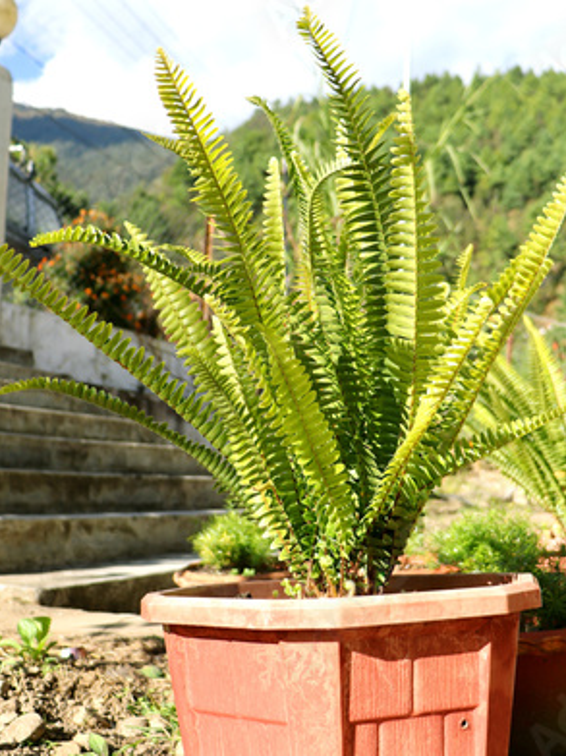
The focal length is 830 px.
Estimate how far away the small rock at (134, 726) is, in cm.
157.0
